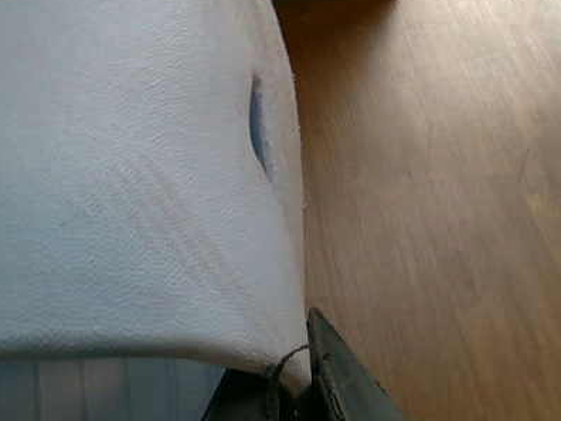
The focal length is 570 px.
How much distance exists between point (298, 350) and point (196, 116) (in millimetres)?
36

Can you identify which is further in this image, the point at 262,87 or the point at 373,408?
the point at 262,87

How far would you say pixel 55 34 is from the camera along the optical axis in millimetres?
75

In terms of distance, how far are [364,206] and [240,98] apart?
50.1cm

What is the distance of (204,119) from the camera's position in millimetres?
80

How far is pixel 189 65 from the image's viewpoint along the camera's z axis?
8.1 centimetres

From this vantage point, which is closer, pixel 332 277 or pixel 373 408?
pixel 373 408

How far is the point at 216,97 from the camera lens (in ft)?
0.276

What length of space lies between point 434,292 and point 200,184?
48.5 cm

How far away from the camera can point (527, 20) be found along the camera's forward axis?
74.3 cm

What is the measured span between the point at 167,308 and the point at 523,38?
0.763 meters

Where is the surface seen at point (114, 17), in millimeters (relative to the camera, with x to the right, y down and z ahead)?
(-24, -28, 79)

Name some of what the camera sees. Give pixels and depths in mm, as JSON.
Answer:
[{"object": "pale blue-white slide sandal", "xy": [33, 138], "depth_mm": 67}]

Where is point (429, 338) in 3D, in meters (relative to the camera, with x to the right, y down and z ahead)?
(0.130, 0.111, 0.504)

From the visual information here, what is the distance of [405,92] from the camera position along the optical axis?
67.1 cm

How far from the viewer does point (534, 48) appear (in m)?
0.711

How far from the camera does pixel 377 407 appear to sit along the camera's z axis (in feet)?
0.245

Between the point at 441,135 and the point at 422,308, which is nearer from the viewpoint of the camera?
the point at 422,308
